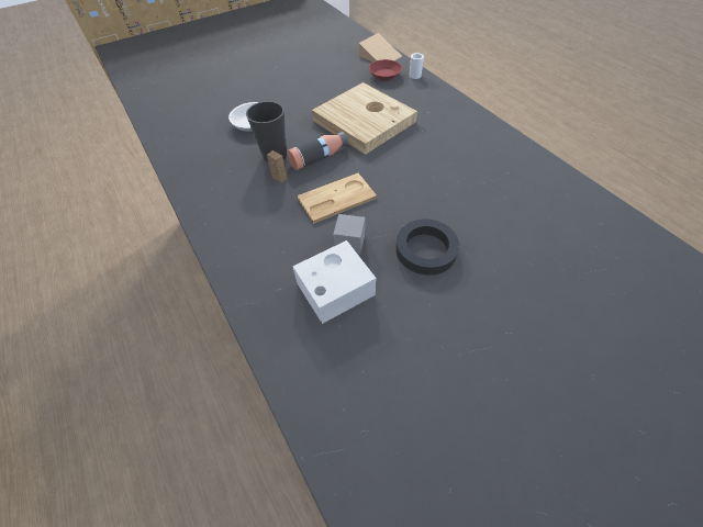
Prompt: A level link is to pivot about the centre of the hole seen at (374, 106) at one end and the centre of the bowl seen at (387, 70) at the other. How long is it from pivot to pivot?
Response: roughly 7.9 inches

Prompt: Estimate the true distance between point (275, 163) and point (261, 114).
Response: roughly 5.2 inches

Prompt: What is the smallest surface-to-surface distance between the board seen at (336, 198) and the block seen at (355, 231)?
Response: roughly 1.7 inches

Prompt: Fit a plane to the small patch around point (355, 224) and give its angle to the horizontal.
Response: roughly 0°

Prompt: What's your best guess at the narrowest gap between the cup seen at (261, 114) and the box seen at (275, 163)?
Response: roughly 1.3 inches

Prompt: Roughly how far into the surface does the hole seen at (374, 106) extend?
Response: roughly 1.0 inches

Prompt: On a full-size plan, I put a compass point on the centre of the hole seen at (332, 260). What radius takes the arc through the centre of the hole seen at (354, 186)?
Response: roughly 8.9 inches

